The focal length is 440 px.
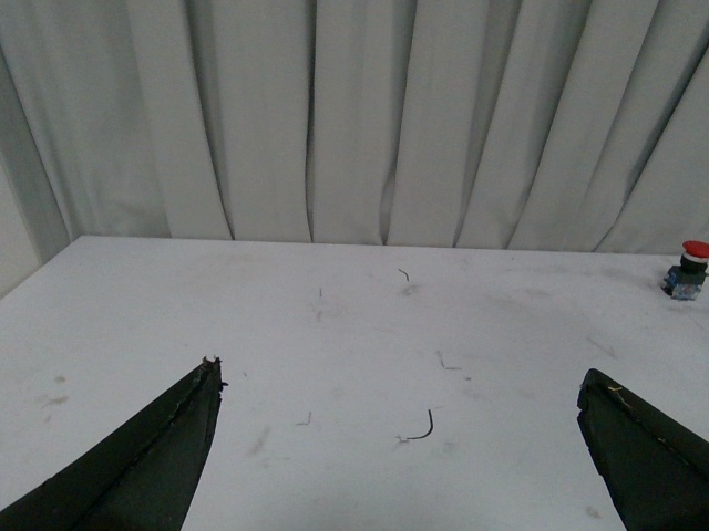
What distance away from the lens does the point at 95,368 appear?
0.452 metres

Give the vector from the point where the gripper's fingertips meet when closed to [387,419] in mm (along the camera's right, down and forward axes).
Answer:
(20, 116, 305)

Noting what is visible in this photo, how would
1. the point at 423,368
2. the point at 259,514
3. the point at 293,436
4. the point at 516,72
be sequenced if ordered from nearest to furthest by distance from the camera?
1. the point at 259,514
2. the point at 293,436
3. the point at 423,368
4. the point at 516,72

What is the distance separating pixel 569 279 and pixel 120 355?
1.937ft

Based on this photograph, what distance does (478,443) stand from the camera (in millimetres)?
388

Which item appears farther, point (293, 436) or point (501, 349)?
point (501, 349)

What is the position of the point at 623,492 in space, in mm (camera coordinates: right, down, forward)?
(52, 43, 85)

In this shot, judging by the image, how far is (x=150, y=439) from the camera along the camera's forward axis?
0.073 meters

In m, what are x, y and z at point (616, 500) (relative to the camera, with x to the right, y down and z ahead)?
(0.052, 0.046, 0.087)

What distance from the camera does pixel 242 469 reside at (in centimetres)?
35.7

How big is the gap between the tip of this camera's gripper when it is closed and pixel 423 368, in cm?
38.0

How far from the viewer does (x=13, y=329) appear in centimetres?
50.4

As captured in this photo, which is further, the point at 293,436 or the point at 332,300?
the point at 332,300

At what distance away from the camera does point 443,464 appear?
0.369 meters

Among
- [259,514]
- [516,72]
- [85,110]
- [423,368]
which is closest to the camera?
[259,514]

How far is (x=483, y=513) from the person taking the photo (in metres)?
0.333

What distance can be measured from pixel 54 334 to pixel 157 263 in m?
0.167

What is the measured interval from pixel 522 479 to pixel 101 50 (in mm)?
659

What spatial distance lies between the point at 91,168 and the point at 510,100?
1.904 ft

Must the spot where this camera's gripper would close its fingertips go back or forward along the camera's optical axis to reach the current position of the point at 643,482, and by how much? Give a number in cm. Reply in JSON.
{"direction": "back", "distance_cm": 2.2}

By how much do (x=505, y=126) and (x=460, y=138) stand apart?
0.193 feet

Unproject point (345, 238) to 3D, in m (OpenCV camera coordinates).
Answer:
(-0.016, -0.052, 0.692)

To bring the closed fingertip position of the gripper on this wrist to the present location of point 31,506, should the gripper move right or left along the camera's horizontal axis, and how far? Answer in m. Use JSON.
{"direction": "left", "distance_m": 0.053}

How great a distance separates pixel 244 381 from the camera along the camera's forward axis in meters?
0.443

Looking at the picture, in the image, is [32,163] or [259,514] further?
[32,163]

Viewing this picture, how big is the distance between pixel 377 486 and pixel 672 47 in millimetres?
580

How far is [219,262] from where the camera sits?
2.092 ft
